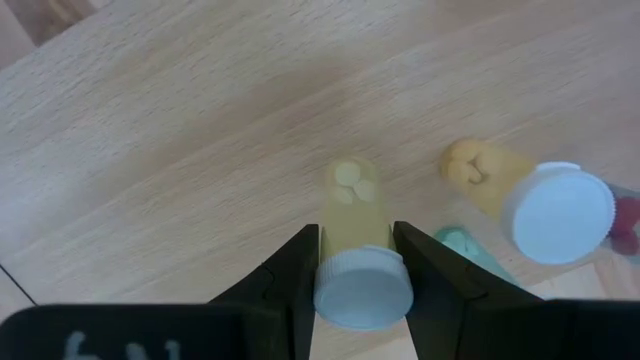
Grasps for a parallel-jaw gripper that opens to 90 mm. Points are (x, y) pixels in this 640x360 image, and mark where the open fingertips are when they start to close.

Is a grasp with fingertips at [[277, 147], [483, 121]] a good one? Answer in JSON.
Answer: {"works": false, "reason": "finger_hits_object"}

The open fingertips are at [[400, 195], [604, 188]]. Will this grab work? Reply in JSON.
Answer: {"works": true}

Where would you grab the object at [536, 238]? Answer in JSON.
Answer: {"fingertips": [[460, 239], [553, 120]]}

